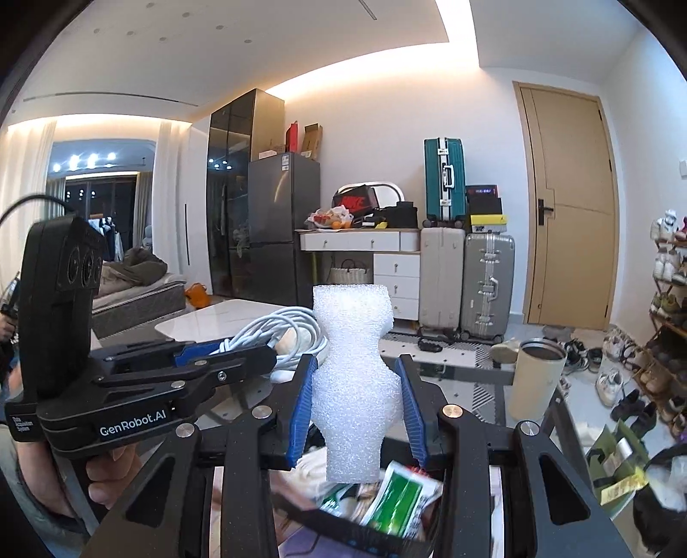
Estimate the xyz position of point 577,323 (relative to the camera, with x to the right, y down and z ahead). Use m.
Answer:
(1.942, 0.227, 1.699)

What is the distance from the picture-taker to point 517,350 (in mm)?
1277

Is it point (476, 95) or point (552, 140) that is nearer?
point (552, 140)

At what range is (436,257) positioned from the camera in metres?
1.68

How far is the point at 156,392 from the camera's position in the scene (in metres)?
0.07

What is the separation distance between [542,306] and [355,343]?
233.3cm

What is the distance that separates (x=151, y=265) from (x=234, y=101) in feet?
6.67

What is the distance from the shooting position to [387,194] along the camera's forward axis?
2.12 meters

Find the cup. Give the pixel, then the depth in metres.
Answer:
(536, 378), 0.304 metres

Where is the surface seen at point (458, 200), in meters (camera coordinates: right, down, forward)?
(0.679, -0.648, 1.581)

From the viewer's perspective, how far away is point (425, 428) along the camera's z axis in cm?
6.9

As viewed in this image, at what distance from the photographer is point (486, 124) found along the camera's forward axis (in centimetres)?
164.3

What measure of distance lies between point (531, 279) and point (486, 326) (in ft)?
2.31

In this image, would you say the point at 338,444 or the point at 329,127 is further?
the point at 329,127

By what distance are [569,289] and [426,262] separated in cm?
133.9

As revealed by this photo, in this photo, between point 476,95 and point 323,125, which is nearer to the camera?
point 476,95

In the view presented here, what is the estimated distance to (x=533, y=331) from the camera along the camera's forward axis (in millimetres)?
1755

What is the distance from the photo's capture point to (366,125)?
2.07 metres
